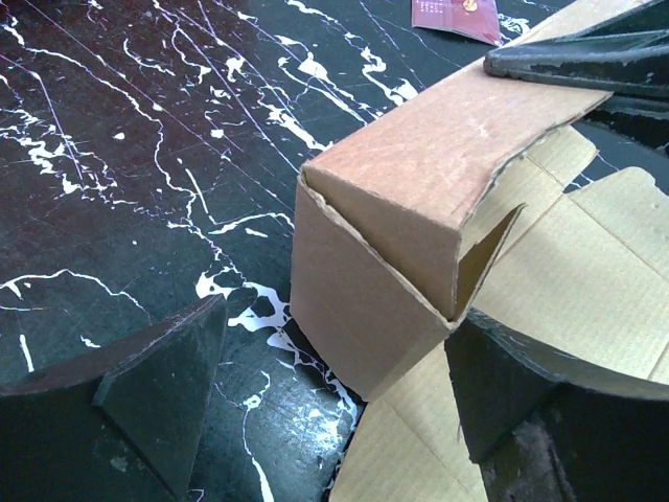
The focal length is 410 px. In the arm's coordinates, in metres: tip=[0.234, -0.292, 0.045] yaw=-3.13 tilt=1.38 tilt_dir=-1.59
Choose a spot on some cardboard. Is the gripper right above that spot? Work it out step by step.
Cardboard: pixel (389, 199)
Where the gripper would land: (330, 307)
Error right in the image ~ 0.001 m
Error up in the image ~ -0.003 m
Image right, in the arm's axes = (cos(yaw), sin(yaw)) = (cos(-3.13), sin(-3.13)) = (-1.000, -0.012)
Image up, in the arm's axes = (-sin(yaw), cos(yaw)) = (0.012, -1.000)
Move = error right * image right + error up * image up = 0.001 * (-1.000, -0.012) + (-0.003) * (0.012, -1.000) = (-0.001, 0.003) m
Target = tip + move = (0.234, -0.292) + (-0.001, 0.003) = (0.233, -0.289) m
Distance to move = sqrt((-0.001)**2 + 0.003**2) = 0.003 m
Lined up (within 0.02 m)? 0.003 < 0.02, so yes
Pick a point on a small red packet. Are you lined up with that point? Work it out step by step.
Small red packet: pixel (470, 18)
Where the gripper would land: (330, 307)
Error right in the image ~ 0.106 m
Error up in the image ~ 0.249 m
Image right, in the arm's axes = (cos(yaw), sin(yaw)) = (cos(-3.13), sin(-3.13)) = (-1.000, -0.012)
Image up, in the arm's axes = (-sin(yaw), cos(yaw)) = (0.012, -1.000)
Move = error right * image right + error up * image up = 0.106 * (-1.000, -0.012) + 0.249 * (0.012, -1.000) = (-0.103, -0.250) m
Target = tip + move = (0.234, -0.292) + (-0.103, -0.250) = (0.131, -0.542) m
Distance to move = sqrt((-0.103)**2 + (-0.250)**2) = 0.270 m
Lined up (within 0.02 m)? 0.270 >= 0.02, so no
